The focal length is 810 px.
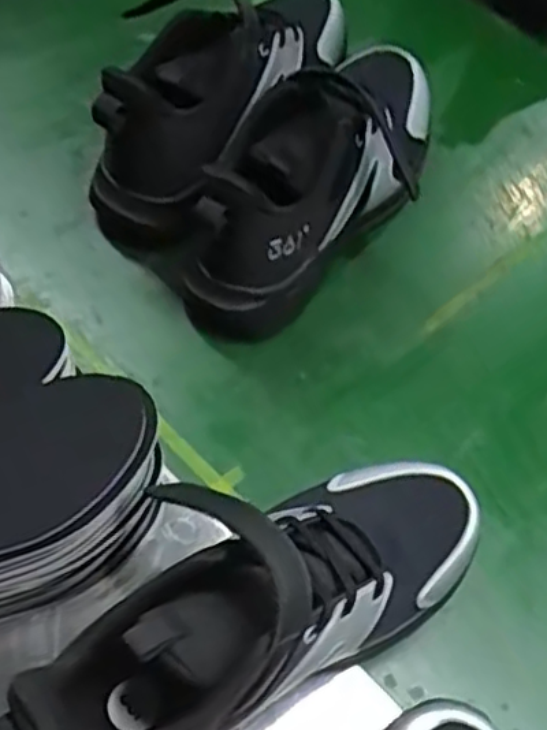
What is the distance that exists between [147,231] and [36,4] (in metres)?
0.28

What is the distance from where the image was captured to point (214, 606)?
35.8 cm

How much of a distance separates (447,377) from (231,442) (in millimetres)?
160

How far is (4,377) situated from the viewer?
426mm

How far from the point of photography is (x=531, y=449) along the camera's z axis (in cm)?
54.4

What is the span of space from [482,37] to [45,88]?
37.1 centimetres

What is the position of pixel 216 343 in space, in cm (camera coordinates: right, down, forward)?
(-4.0, -1.3, 57.4)

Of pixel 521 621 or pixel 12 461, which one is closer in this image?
pixel 12 461

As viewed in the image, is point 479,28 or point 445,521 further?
point 479,28

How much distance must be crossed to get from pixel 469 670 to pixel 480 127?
474 mm

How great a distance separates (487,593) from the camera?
0.48 meters

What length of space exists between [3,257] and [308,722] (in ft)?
1.22

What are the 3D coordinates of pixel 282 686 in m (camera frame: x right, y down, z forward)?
(0.004, 0.151, 0.363)

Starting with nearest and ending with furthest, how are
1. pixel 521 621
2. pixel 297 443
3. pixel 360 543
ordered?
pixel 360 543
pixel 521 621
pixel 297 443

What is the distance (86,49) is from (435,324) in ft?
1.30

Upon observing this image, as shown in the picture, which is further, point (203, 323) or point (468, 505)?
point (203, 323)

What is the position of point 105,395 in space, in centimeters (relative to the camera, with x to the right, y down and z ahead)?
(-8.8, 1.7, 42.8)

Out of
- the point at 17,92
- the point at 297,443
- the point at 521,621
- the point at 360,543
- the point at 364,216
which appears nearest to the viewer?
the point at 360,543

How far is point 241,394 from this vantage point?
1.822ft

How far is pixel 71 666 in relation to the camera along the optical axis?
32.7 cm

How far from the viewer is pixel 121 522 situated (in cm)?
41.9

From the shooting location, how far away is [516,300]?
0.61m

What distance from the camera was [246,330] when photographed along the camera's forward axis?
569mm
